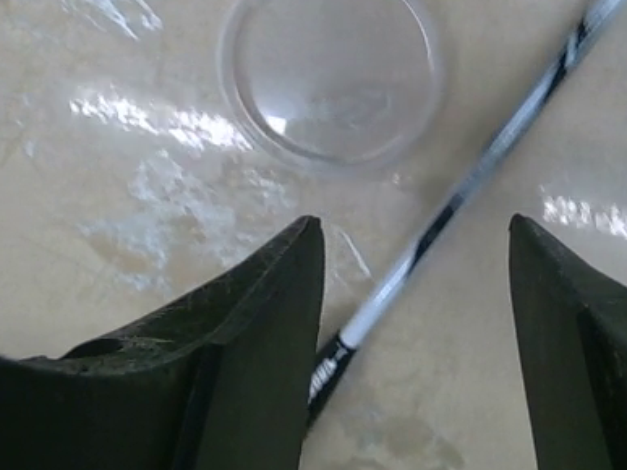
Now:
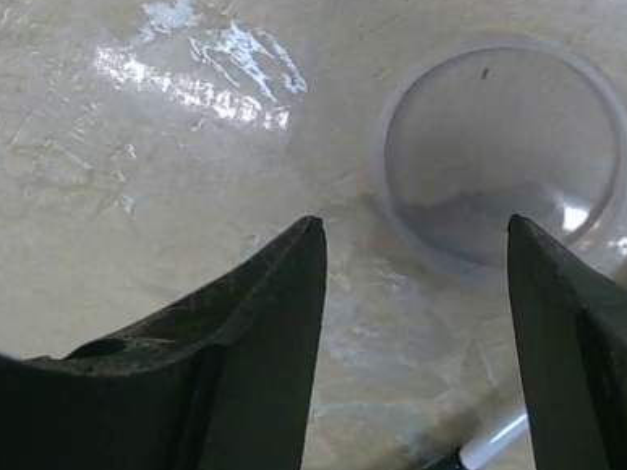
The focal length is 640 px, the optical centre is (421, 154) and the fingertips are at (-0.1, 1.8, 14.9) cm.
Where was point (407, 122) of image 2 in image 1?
[250, 44]
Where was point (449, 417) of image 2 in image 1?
[332, 307]
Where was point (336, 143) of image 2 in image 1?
[194, 70]
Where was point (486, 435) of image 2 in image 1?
[361, 314]
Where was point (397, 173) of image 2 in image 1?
[250, 89]
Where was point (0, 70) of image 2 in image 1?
out of view
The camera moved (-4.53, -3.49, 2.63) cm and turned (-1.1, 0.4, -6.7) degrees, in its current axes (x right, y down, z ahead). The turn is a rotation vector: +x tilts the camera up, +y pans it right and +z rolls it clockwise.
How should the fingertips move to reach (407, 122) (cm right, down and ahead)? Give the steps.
Match in image 1: (250, 44)
Lens distortion: small
Without the rotation = (250, 44) rotated by (1.1, -0.4, 6.7) degrees = (259, 12)
Shift in x = 259 - 407 = -148 px
Pixels from centre = 259 - 421 = -162 px
Depth = (focal length * move right - pixels from centre * move ahead) / shift = (640 * (-4.53) - (-162) * 2.63) / (-148) = (-2899.2 - (-426.06)) / (-148) = -2473.14 / (-148) = 16.7 cm
Right of the camera = (x - centre x) * depth / focal length = (407 - 421) * 16.7 / 640 = -0.4 cm
Down from the camera = (y - centre y) * depth / focal length = (122 - 154) * 16.7 / 640 = -0.8 cm
Offset = (right, down, depth) - fingertips = (-0.4, -0.8, 16.7) - (-0.1, 1.8, 14.9) = (-0.3, -2.6, 1.8) cm
Would the fingertips close on that exact spot? no
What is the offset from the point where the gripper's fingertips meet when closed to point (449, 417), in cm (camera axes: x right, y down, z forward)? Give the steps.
Match in image 1: (332, 307)
Lens distortion: small
Without the rotation = (332, 307) rotated by (1.1, -0.4, 6.7) degrees = (311, 283)
Shift in x = 311 - 449 = -138 px
Pixels from centre = 311 - 421 = -110 px
Depth = (focal length * move right - pixels from centre * move ahead) / shift = (640 * (-4.53) - (-110) * 2.63) / (-138) = (-2899.2 - (-289.3)) / (-138) = -2609.9 / (-138) = 18.9 cm
Right of the camera = (x - centre x) * depth / focal length = (449 - 421) * 18.9 / 640 = 0.8 cm
Down from the camera = (y - centre y) * depth / focal length = (417 - 154) * 18.9 / 640 = 7.8 cm
Offset = (right, down, depth) - fingertips = (0.8, 7.8, 18.9) - (-0.1, 1.8, 14.9) = (0.9, 6.0, 4.0) cm
Would the fingertips close on that exact spot? no
